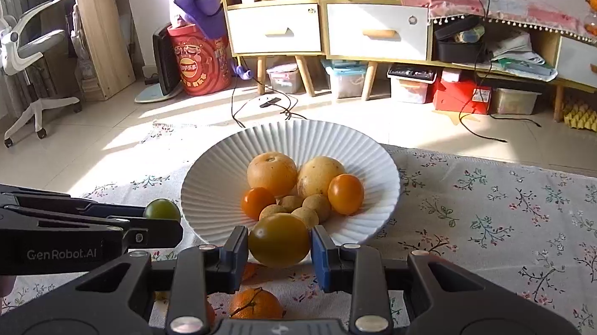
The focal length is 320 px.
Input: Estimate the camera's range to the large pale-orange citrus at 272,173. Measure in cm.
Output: roughly 29 centimetres
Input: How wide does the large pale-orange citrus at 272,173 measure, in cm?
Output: roughly 5 centimetres
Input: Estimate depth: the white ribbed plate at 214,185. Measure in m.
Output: roughly 0.32 metres
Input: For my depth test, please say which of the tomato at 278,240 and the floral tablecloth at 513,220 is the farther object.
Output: the floral tablecloth
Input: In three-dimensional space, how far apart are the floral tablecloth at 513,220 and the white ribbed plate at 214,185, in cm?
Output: roughly 32 centimetres
